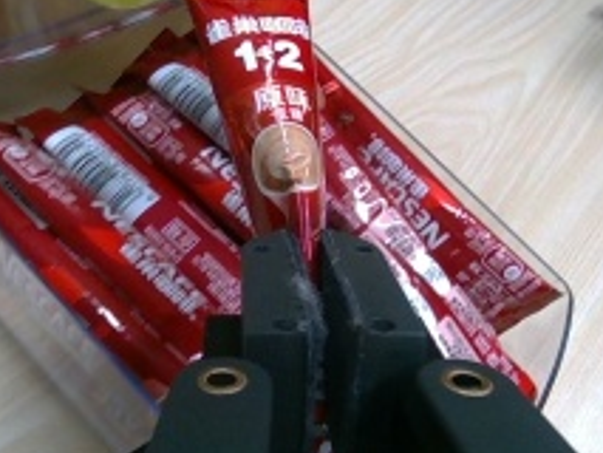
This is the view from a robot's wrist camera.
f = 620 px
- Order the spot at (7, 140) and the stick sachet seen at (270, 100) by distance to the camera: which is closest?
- the stick sachet seen at (270, 100)
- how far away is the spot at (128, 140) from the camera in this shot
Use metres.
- 0.183 m
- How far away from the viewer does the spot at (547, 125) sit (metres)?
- 0.358 m
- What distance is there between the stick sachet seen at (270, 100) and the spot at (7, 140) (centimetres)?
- 8.1 cm
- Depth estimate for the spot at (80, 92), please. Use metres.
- 0.185 m
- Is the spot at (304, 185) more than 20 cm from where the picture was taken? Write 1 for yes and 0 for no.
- 0
